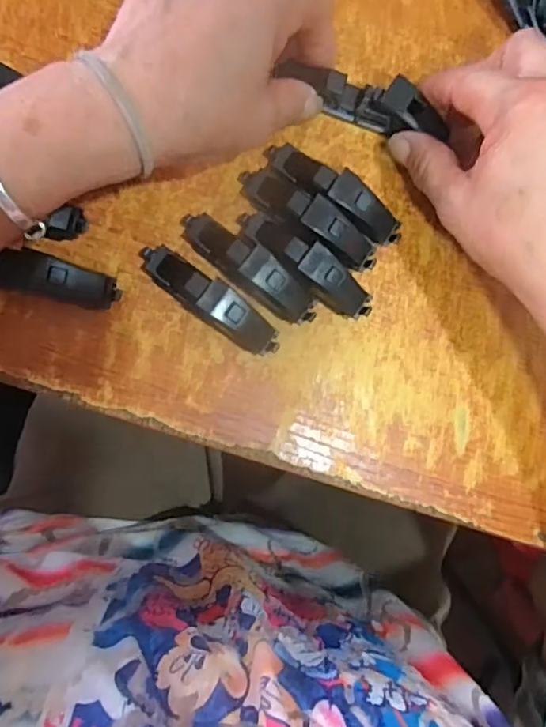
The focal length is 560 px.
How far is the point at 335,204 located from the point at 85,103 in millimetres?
128

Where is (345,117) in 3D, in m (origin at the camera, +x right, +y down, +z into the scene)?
(0.040, -0.135, 0.309)

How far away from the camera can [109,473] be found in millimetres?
417

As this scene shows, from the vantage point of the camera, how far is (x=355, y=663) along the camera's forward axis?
0.27 metres

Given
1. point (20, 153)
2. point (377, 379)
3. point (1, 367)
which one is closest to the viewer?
point (20, 153)

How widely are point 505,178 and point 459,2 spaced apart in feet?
0.51

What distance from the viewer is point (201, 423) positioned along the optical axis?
11.63 inches

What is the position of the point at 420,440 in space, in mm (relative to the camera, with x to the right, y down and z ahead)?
(83, 43, 316)

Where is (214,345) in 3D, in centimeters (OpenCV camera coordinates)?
(-3.1, -0.9, 29.9)

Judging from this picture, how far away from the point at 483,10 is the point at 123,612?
38.3 centimetres

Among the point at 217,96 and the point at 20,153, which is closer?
the point at 20,153

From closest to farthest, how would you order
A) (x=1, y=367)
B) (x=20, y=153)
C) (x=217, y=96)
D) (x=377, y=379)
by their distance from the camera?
(x=20, y=153)
(x=217, y=96)
(x=1, y=367)
(x=377, y=379)

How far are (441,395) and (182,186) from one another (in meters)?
0.18

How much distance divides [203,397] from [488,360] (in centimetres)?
16.4

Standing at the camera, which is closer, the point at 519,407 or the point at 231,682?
the point at 231,682

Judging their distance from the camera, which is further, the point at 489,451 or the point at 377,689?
the point at 489,451

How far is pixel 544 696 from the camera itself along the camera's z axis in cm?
54.4

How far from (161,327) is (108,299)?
0.03 meters

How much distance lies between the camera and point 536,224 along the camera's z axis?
24.1 cm

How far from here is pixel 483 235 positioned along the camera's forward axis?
0.836ft

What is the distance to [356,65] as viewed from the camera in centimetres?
31.6

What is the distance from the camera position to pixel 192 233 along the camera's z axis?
29.5cm

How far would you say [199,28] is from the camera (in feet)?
0.73
